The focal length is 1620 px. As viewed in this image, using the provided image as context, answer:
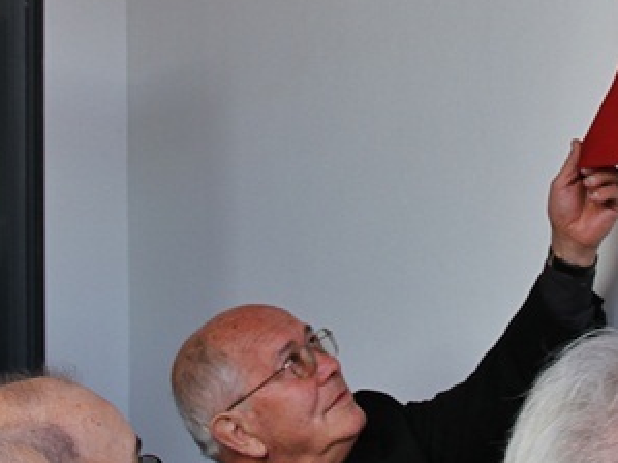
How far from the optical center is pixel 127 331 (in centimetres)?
442

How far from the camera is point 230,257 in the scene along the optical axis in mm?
3803

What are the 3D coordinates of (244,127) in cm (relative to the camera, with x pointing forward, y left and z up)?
(371, 15, 24)

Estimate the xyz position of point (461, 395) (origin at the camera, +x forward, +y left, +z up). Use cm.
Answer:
(268, -25, -27)

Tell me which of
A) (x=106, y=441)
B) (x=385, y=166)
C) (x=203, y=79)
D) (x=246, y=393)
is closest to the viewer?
(x=106, y=441)

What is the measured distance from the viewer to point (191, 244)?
13.2ft

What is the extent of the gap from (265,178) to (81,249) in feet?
3.01

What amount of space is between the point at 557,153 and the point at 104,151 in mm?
2000

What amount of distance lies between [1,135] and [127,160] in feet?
3.90

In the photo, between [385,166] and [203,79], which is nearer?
[385,166]

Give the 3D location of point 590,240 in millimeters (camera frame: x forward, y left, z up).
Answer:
(2402, -420, -14)

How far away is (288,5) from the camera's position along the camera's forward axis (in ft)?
11.6

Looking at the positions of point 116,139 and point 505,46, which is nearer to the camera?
point 505,46

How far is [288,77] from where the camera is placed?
11.6 ft

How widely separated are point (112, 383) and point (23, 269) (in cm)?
122

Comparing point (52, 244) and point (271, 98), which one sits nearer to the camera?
point (271, 98)

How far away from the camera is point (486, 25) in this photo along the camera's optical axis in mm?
2834

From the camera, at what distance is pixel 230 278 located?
380cm

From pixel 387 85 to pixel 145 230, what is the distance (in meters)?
1.32

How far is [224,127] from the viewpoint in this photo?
3.81 meters

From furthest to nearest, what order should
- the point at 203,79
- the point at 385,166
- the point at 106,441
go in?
the point at 203,79, the point at 385,166, the point at 106,441

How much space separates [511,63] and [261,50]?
38.9 inches

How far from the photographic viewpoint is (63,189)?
435 centimetres
